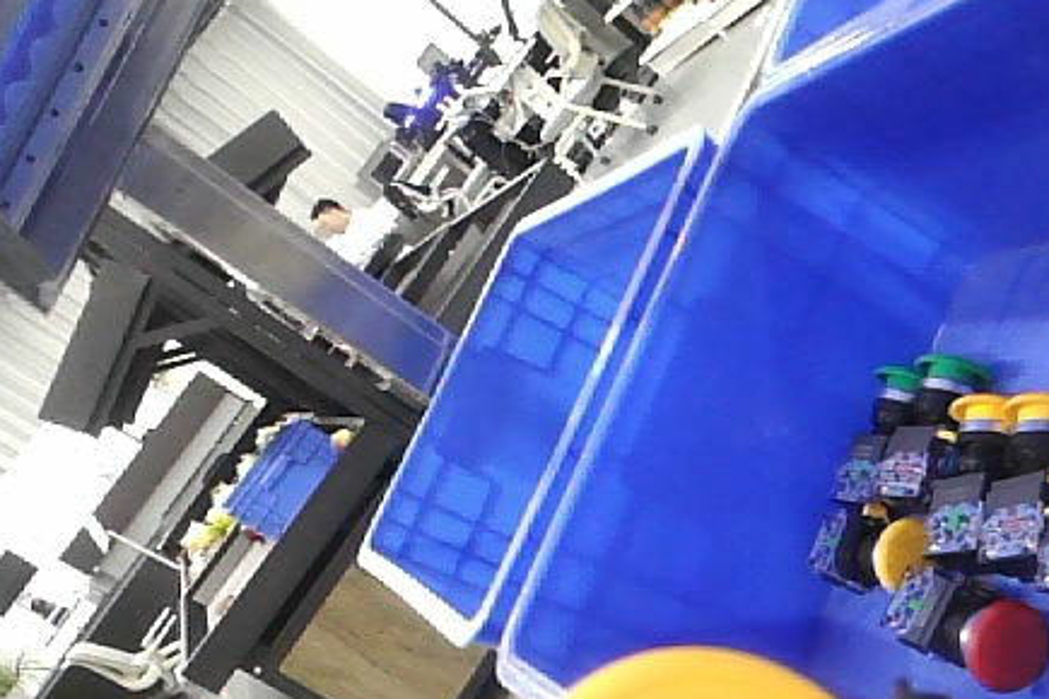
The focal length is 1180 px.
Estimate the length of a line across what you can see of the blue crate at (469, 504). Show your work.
Actual size ≈ 32.2 cm
Edges: (422, 611), (621, 169)
Size in the image = √((621 − 422)² + (611 − 169)²) = 485 px
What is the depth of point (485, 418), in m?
1.04
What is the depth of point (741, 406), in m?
0.62
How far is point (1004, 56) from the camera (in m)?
0.48
